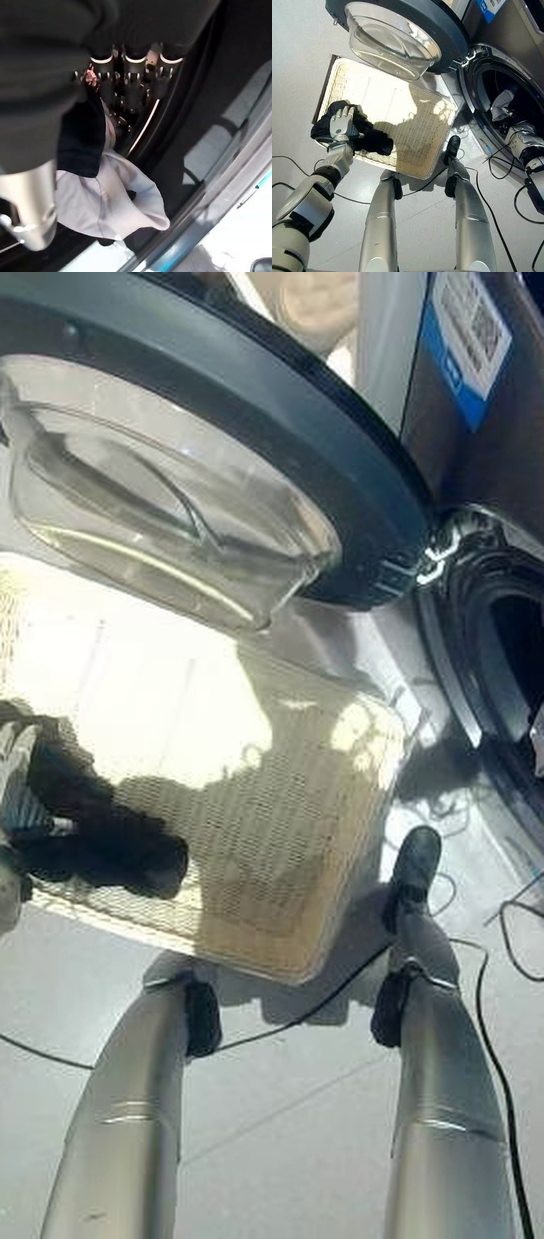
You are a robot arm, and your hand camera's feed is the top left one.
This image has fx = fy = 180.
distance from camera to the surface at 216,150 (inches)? 7.8 in.
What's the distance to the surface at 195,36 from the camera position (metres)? 0.079 m.
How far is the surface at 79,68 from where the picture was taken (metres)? 0.060 m.
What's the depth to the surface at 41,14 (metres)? 0.042 m.
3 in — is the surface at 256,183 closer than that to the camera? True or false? False.
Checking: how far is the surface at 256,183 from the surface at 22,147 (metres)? 0.225 m.
